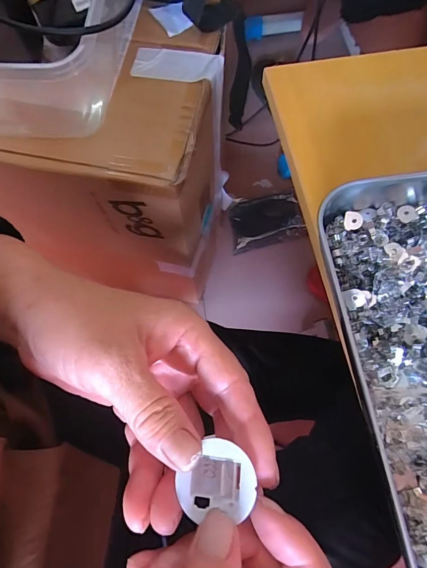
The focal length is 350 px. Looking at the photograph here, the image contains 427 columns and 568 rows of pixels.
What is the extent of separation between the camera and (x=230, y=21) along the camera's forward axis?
0.40 meters

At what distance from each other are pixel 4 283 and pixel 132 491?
0.357ft

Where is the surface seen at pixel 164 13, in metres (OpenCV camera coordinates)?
(-0.056, -0.309, 0.403)

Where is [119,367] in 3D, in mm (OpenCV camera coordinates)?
(-37, 33, 139)

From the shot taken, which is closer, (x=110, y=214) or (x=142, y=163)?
(x=142, y=163)

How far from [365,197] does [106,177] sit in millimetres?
234

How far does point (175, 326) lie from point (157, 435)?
0.05 m

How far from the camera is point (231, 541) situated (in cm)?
13.0

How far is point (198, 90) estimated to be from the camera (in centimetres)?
37.2

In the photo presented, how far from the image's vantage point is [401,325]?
0.715 ft

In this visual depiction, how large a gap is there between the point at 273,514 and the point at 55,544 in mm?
134

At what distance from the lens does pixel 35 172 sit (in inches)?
13.77

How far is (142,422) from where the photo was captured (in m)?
0.14

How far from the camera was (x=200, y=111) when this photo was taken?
355 mm

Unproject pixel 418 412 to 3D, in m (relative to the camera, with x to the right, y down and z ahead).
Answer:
(0.123, 0.077, 0.212)

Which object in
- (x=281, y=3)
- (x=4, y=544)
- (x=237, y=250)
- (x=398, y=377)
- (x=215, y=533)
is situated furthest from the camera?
(x=281, y=3)

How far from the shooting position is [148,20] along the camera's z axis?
404mm

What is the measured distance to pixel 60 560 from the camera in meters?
0.19

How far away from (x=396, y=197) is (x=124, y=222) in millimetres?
293

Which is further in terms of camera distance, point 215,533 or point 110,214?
point 110,214

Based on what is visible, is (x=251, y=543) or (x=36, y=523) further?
(x=36, y=523)

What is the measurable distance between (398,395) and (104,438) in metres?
0.19

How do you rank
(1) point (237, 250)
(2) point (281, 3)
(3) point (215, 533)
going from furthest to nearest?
(2) point (281, 3) > (1) point (237, 250) > (3) point (215, 533)
